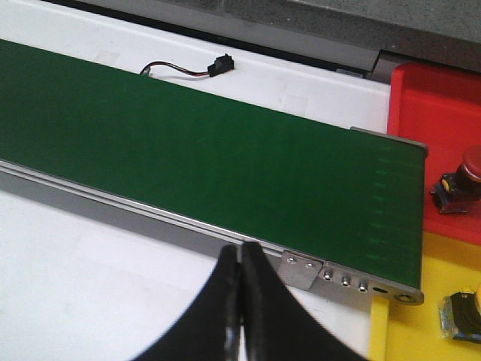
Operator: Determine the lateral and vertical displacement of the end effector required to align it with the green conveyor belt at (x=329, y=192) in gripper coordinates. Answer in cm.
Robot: right 7.9 centimetres and down 6.5 centimetres
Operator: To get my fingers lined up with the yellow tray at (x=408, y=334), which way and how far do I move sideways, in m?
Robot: right 0.149 metres
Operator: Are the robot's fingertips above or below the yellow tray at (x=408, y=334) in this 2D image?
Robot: above
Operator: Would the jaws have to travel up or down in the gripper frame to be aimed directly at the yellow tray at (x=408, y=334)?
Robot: down
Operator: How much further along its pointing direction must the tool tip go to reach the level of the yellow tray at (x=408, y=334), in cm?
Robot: 16.7 centimetres
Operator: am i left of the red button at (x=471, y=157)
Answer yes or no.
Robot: yes
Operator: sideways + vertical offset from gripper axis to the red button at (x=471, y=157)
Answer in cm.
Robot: right 21.7 centimetres and down 4.1 centimetres
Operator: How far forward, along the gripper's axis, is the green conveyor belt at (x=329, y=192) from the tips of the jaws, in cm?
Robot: 21.3 centimetres
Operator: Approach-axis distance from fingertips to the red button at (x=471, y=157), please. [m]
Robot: 0.240 metres
